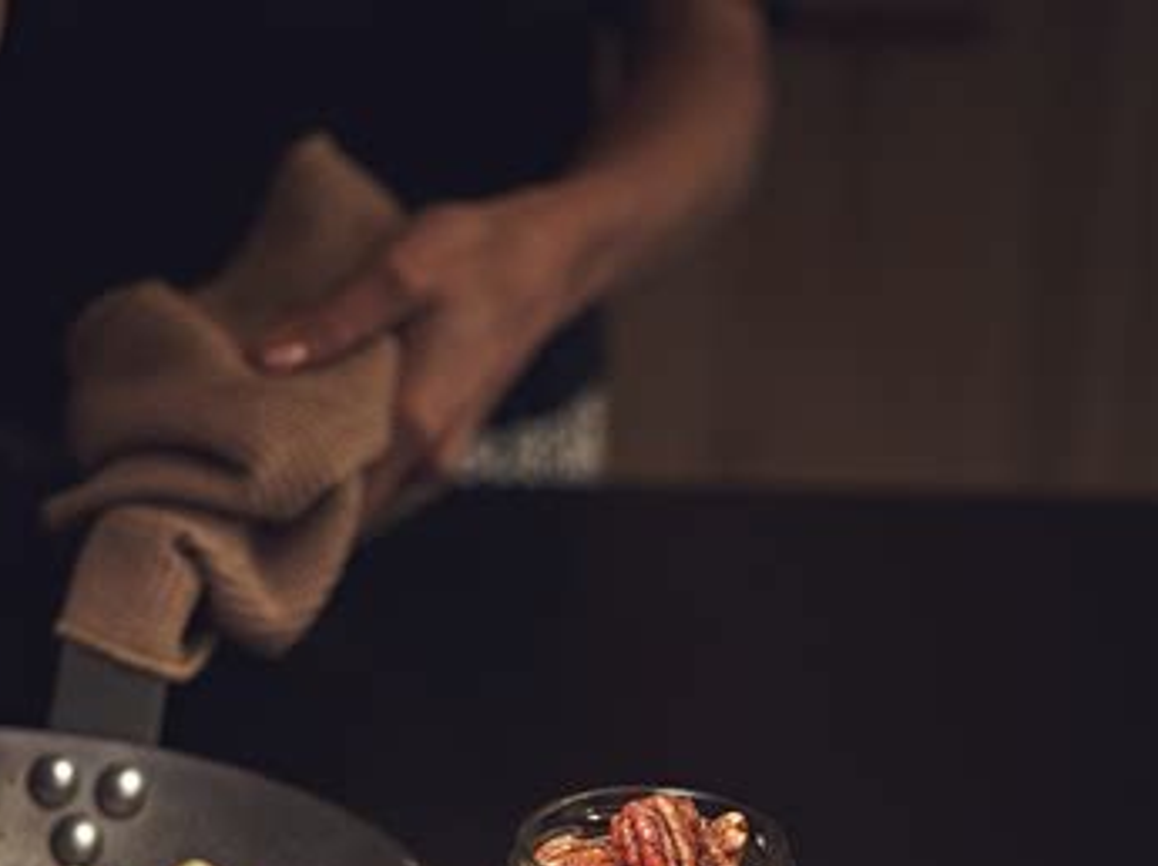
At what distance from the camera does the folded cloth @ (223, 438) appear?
Around 1.20m
